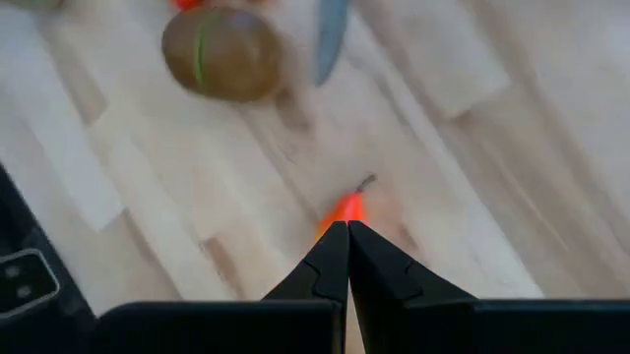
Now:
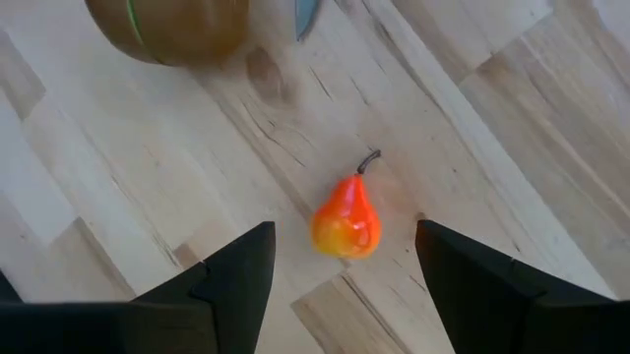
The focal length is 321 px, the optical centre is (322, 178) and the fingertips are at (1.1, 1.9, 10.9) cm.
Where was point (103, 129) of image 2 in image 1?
[153, 141]
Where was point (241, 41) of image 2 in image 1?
[273, 86]
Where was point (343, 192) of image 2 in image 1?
[344, 206]
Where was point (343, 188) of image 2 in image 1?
[345, 203]
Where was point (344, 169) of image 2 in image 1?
[346, 187]
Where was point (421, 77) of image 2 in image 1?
[410, 121]
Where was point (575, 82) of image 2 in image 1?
[523, 136]
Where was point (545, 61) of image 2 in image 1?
[503, 119]
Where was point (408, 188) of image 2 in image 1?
[394, 206]
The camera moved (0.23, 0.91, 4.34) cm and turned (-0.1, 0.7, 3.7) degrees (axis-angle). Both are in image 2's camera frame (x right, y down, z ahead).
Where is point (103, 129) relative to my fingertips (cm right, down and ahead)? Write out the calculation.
In image 1: (153, 141)
Lens distortion: small
Corrected for the turn = (153, 141) rotated by (0.1, -0.7, -3.7) degrees = (146, 151)
Shift in x = 146 - 103 = 43 px
Pixels from centre = 146 - 322 = -176 px
Depth = (focal length × move right - pixels from centre × move ahead) / shift = (321 × 0.23 - (-176) × 4.34) / 43 = (73.83 - (-763.84)) / 43 = 837.67 / 43 = 19.5 cm
Right of the camera = (x - centre x) × depth / focal length = (103 - 322) × 19.5 / 321 = -13.3 cm
Down from the camera = (y - centre y) × depth / focal length = (129 - 178) × 19.5 / 321 = -3.0 cm
Offset = (right, down, depth) - fingertips = (-13.3, -3.0, 19.5) - (1.1, 1.9, 10.9) = (-14.4, -4.9, 8.6) cm
Between the fingers? no
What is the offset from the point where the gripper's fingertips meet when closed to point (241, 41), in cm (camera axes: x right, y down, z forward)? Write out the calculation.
In image 1: (273, 86)
Lens distortion: small
Corrected for the turn = (273, 86) rotated by (0.1, -0.7, -3.7) degrees = (263, 89)
Shift in y = 89 - 41 = 48 px
Pixels from centre = 89 - 178 = -89 px
Depth = (focal length × move down - pixels from centre × move ahead) / shift = (321 × 0.91 - (-89) × 4.34) / 48 = (292.11 - (-386.26)) / 48 = 678.37 / 48 = 14.1 cm
Right of the camera = (x - centre x) × depth / focal length = (241 - 322) × 14.1 / 321 = -3.6 cm
Down from the camera = (y - centre y) × depth / focal length = (41 - 178) × 14.1 / 321 = -6.0 cm
Offset = (right, down, depth) - fingertips = (-3.6, -6.0, 14.1) - (1.1, 1.9, 10.9) = (-4.7, -7.9, 3.2) cm
Between the fingers? no
